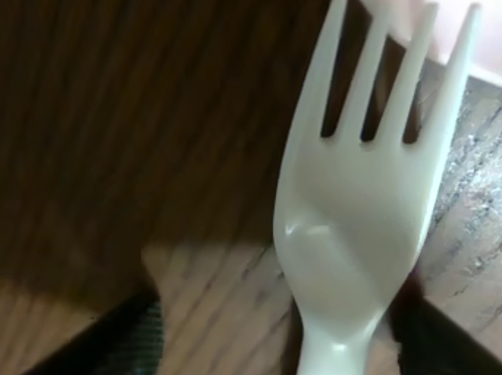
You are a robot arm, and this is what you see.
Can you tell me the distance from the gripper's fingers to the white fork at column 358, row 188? 1.5 in
